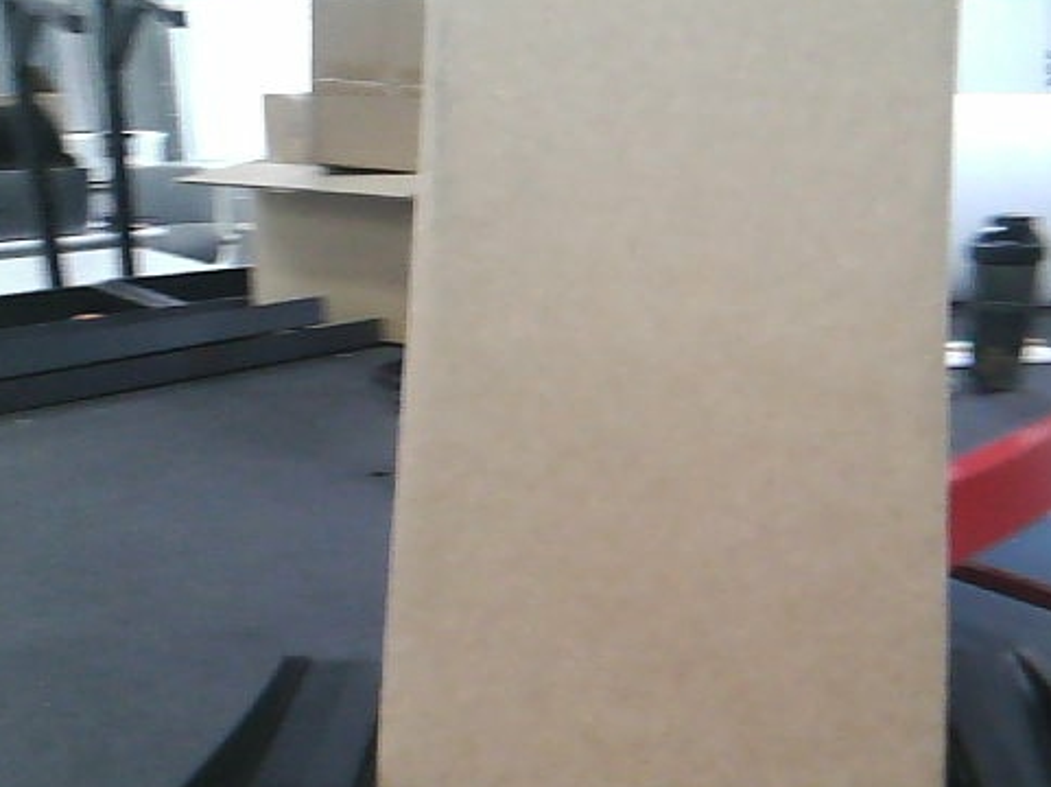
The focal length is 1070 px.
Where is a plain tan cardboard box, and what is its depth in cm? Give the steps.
Pixel: (669, 486)
Endpoints: (401, 458), (943, 468)
Size in the image = sqrt((943 - 401)^2 + (468 - 458)^2) = 542 px
Physical size: about 4.9 cm
Distance = focal length * physical size / size in the image = 1070 * 4.9 / 542 = 9.7 cm
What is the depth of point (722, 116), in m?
0.098
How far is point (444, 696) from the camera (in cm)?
9.4
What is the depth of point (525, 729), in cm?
9.5
